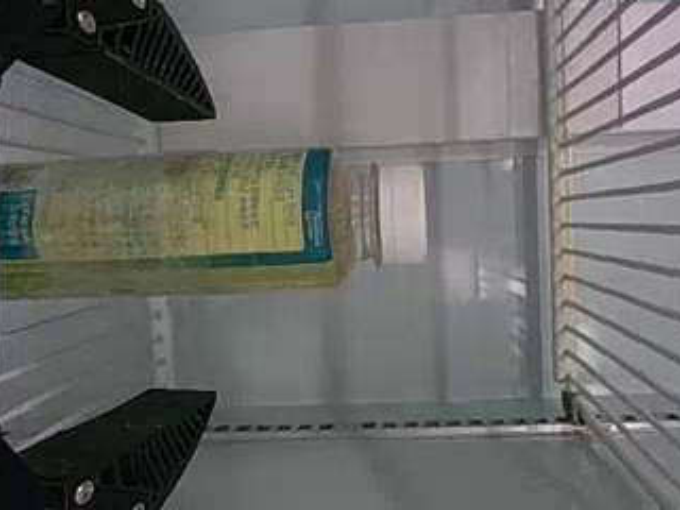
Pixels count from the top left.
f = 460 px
the depth at pixel (239, 24)? (Unit: m)
about 0.337 metres

What's the range from the camera to pixel (100, 343)? (Unit: m)
about 0.351 metres

Find the green bottle. Give the pixel, then the depth in m.
(171, 217), 0.165 metres

